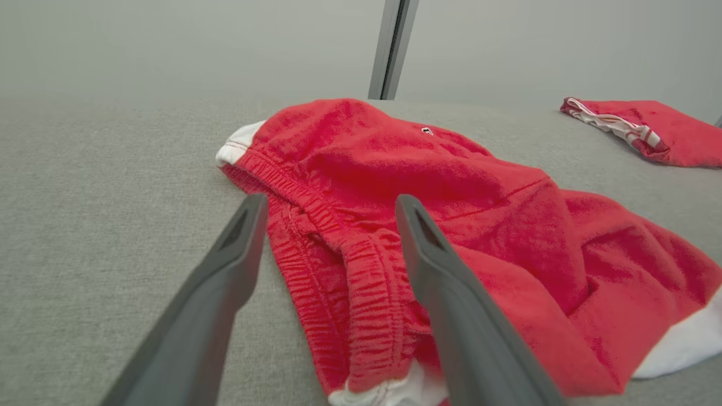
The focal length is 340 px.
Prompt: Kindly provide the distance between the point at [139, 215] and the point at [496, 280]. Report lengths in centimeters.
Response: Approximately 20.8 centimeters

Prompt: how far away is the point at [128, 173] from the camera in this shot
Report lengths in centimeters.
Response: Approximately 23.8 centimeters

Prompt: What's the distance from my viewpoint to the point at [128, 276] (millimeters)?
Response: Approximately 175 millimeters

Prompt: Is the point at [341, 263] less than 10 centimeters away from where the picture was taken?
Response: No

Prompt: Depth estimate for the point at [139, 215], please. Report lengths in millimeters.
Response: Approximately 207 millimeters

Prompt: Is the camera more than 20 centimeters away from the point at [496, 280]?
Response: No

